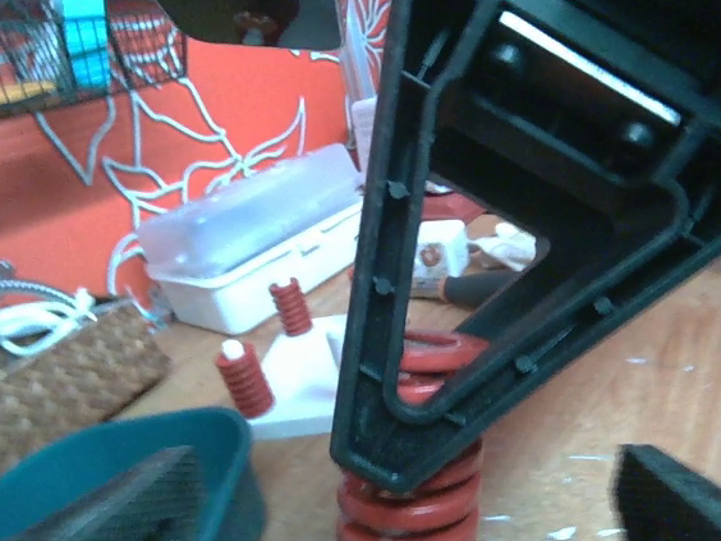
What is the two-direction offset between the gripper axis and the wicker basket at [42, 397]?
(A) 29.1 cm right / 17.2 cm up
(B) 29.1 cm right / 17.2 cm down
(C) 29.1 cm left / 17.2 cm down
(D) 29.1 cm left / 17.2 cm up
(C) 29.1 cm left / 17.2 cm down
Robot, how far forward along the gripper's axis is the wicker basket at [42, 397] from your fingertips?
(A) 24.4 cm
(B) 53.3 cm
(A) 24.4 cm
